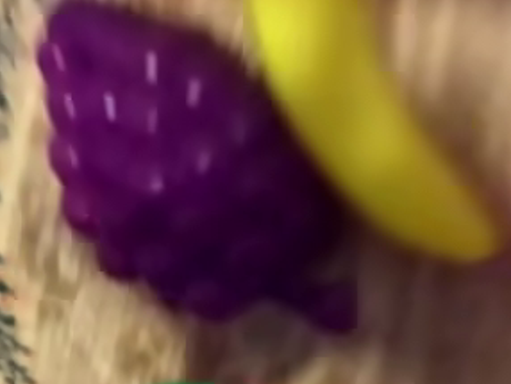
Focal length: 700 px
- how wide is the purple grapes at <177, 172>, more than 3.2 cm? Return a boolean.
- True
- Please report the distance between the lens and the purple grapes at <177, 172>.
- 18.0 cm
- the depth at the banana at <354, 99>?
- 17.1 cm
